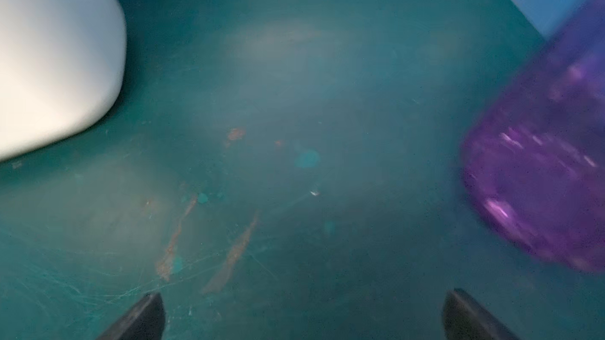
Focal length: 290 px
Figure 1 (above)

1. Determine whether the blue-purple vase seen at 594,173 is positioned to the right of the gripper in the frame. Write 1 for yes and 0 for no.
1
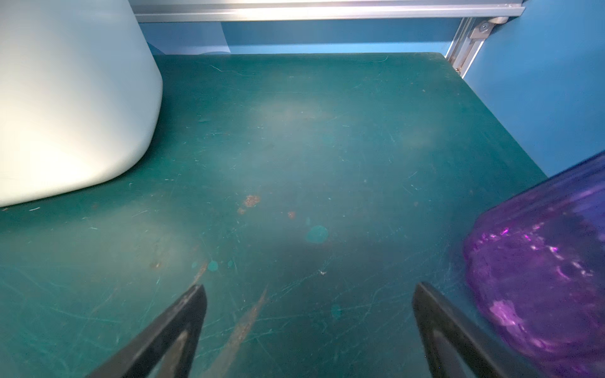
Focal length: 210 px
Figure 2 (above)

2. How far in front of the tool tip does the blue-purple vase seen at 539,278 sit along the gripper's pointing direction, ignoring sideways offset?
About 0.008 m
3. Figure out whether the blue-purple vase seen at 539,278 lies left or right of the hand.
Right
